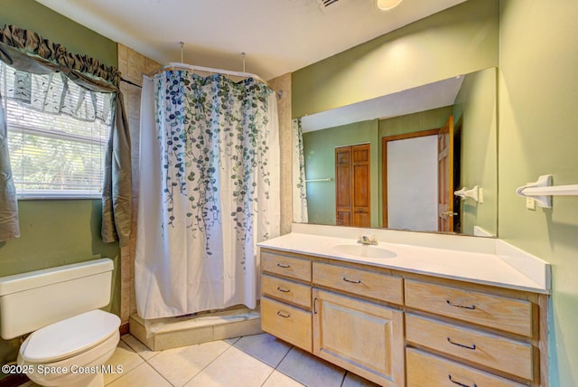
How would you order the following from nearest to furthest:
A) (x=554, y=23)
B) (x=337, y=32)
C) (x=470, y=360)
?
(x=554, y=23)
(x=470, y=360)
(x=337, y=32)

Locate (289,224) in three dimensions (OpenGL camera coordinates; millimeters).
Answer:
(5, -315, -2184)

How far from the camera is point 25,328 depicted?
4.04 ft

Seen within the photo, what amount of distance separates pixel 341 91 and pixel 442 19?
0.76 metres

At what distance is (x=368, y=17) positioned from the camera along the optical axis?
1.49 m

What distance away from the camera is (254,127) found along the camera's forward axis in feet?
6.40

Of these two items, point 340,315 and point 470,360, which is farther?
point 340,315

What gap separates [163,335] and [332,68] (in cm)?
259

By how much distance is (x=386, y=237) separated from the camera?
1672 mm

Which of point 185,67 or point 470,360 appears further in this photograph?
point 185,67

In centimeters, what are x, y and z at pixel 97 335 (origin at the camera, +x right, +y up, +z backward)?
(-107, -79, -121)

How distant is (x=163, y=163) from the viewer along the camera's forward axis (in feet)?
5.58

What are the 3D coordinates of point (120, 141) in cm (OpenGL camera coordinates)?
(-130, 40, -167)

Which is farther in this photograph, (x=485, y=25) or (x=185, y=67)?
(x=185, y=67)

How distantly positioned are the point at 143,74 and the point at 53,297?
68.0 inches

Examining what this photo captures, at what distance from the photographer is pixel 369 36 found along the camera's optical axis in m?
1.67

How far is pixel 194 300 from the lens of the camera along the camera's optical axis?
180cm

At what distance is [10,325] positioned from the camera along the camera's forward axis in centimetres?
118

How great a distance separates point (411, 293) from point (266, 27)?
196 centimetres

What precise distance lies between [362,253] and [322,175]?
0.75m

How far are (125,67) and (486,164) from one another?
2.79 metres

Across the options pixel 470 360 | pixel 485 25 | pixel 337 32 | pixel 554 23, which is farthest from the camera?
pixel 337 32

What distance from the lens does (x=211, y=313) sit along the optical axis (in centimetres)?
191
